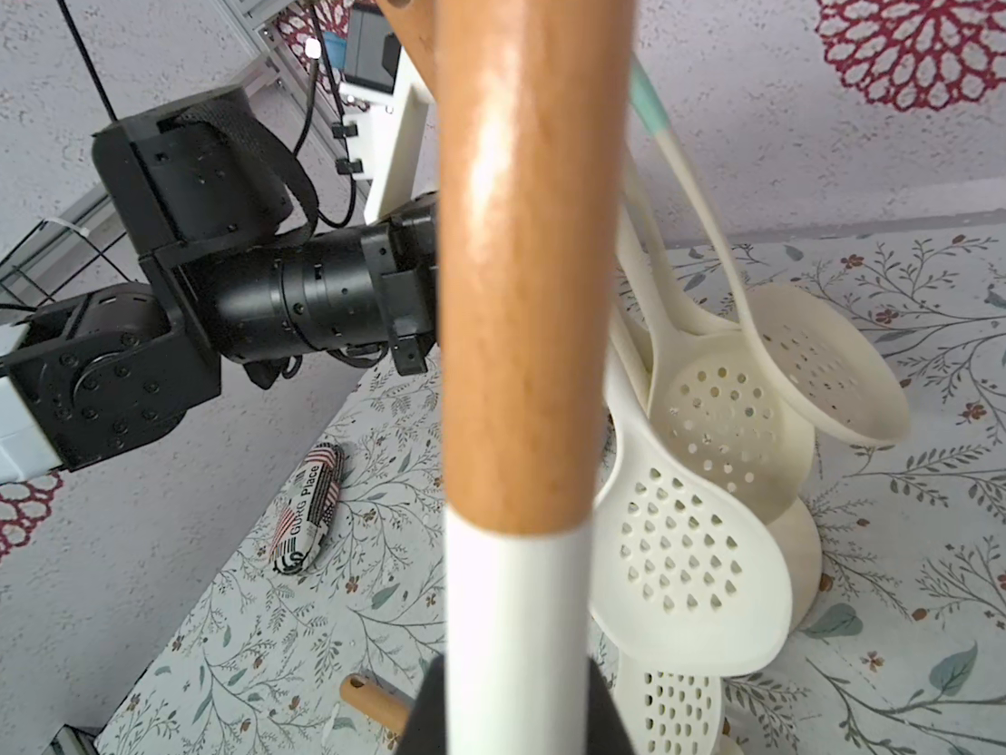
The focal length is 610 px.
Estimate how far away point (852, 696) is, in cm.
34.9
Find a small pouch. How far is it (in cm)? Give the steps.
Location: (310, 511)
Endpoints: (285, 574), (329, 442)
Span in the image = sqrt((329 - 285)**2 + (574 - 442)**2) = 139 px
Real span ~ 15.2 cm
Distance from the camera = focal length * real span / span in the image = 610 * 15.2 / 139 = 66.7 cm
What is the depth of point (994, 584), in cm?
34.9
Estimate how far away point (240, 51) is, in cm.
82.9
